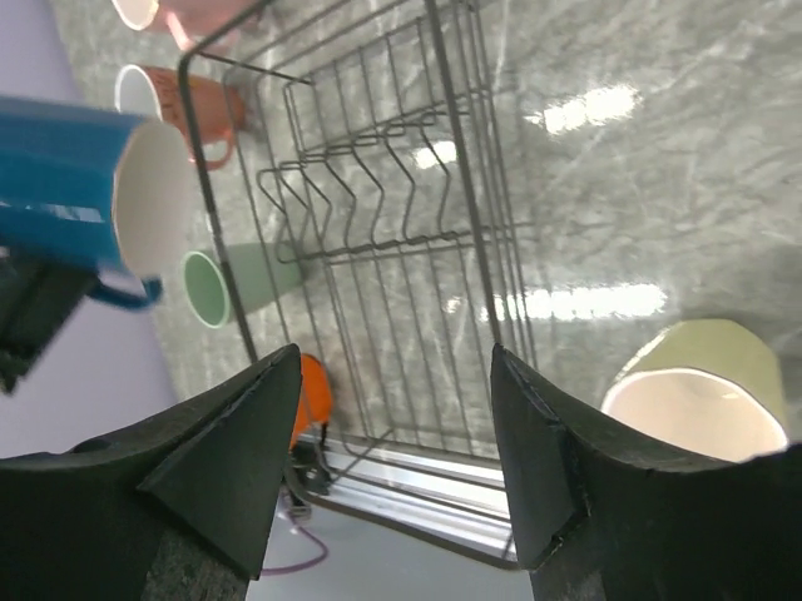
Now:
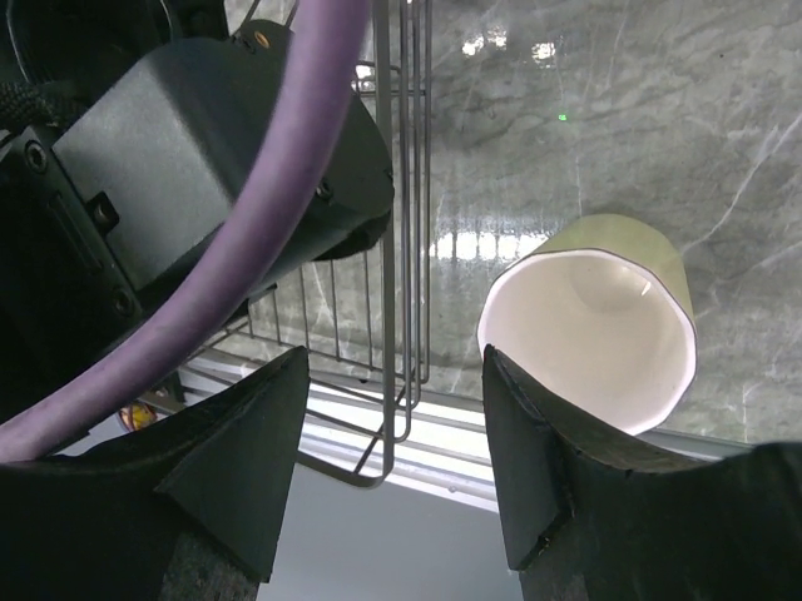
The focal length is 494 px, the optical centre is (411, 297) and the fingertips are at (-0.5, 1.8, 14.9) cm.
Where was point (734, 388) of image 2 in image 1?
out of view
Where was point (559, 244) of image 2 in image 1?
[658, 361]
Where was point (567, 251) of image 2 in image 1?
[666, 368]
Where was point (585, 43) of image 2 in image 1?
[662, 178]
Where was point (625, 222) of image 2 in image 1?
[717, 328]
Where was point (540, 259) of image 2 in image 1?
[646, 373]
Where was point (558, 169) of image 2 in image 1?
[652, 278]
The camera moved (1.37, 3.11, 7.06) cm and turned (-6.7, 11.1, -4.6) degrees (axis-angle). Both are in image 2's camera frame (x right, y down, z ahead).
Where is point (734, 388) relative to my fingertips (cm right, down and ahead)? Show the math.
Match in image 1: out of view, so can't triangulate
Depth by eye ~ 27.8 cm
Right of the camera ~ 18.5 cm
Down from the camera ~ 5.2 cm
From the fingertips = (right, down, depth) - fingertips = (18.5, 5.2, 27.8) - (-0.5, 1.8, 14.9) = (19.0, 3.4, 12.9) cm
If I closed now, would that point be between the fingertips? no
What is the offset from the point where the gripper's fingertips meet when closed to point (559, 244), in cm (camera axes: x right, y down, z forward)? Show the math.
Match in image 1: (658, 361)
Lens distortion: small
Corrected for the turn = (658, 361) rotated by (6.7, -11.1, 4.6) degrees = (543, 315)
Shift in y = 315 - 244 = 71 px
Pixels from centre = 315 - 297 = 18 px
Depth = (focal length * move down - pixels from centre * move ahead) / shift = (494 * 3.11 - 18 * 7.06) / 71 = (1536.34 - 127.08) / 71 = 1409.26 / 71 = 19.8 cm
Right of the camera = (x - centre x) * depth / focal length = (559 - 411) * 19.8 / 494 = 5.9 cm
Down from the camera = (y - centre y) * depth / focal length = (244 - 297) * 19.8 / 494 = -2.1 cm
From the fingertips = (right, down, depth) - fingertips = (5.9, -2.1, 19.8) - (-0.5, 1.8, 14.9) = (6.4, -3.9, 4.9) cm
If I closed now, would that point be between the fingertips? no
